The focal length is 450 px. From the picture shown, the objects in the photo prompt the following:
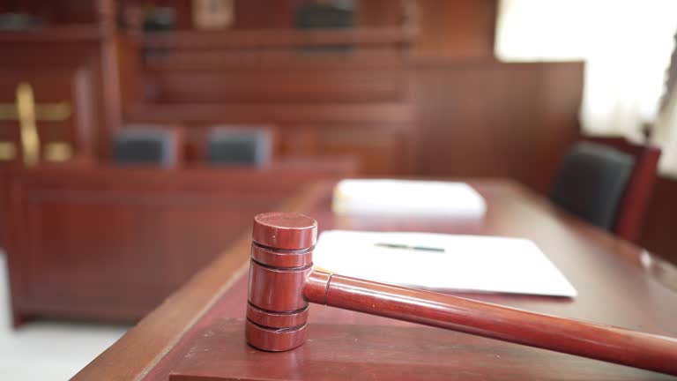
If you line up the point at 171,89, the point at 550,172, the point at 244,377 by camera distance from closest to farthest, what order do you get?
the point at 244,377, the point at 550,172, the point at 171,89

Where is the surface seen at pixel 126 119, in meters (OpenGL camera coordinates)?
(-1.72, 0.58, -3.64)

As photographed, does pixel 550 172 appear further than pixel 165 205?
Yes

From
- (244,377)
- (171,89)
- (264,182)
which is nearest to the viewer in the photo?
(244,377)

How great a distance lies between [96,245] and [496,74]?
2781mm

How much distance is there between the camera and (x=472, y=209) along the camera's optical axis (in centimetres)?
90

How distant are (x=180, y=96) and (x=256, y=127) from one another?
3.08ft

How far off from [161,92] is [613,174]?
12.2 ft

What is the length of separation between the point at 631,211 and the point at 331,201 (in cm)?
65

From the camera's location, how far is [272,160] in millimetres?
2732

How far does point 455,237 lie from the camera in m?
0.69

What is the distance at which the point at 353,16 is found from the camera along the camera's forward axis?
436 centimetres

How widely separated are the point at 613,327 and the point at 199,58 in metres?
4.61

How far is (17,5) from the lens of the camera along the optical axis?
16.6 feet

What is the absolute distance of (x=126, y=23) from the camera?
3947 millimetres

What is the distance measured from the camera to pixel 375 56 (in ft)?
11.7

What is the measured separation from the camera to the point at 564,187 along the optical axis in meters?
1.23

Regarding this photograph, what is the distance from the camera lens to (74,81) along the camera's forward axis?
3490 mm

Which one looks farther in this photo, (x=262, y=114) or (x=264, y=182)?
(x=262, y=114)

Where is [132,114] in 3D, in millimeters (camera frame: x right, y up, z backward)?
(-1656, 614, -3613)

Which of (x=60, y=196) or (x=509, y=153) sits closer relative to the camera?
(x=60, y=196)

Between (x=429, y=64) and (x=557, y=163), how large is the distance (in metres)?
1.17

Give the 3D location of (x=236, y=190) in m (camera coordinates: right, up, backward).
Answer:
(-0.40, 0.00, -1.76)
